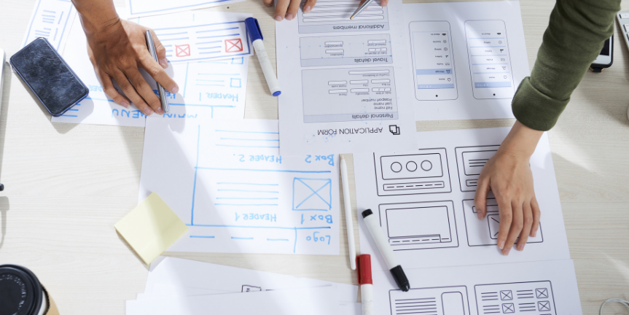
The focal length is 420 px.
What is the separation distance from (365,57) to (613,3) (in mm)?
400

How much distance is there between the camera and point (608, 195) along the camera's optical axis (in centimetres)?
79

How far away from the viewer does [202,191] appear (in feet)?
2.41

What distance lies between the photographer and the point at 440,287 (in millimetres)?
717

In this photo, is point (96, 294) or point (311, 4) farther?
point (311, 4)

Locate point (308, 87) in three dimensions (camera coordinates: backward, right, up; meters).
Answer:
(-0.81, -0.01, 0.14)

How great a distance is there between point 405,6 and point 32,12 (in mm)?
765

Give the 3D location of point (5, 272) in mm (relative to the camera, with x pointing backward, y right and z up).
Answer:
(-586, -449, -167)

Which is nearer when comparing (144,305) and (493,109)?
(144,305)

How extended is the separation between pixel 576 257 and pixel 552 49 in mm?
359

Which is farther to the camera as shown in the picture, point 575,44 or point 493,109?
point 493,109

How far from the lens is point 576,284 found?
736 mm

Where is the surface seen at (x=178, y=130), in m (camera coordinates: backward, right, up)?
(-0.77, -0.25, 0.05)

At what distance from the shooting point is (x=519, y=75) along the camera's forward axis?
85 cm

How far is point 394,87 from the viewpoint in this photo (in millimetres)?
828

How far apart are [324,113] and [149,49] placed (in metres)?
0.36

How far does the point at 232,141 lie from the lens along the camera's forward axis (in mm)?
765

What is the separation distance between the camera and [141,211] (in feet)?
2.36

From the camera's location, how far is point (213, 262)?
70 cm

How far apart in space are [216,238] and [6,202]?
38 centimetres

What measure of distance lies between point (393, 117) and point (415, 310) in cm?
35
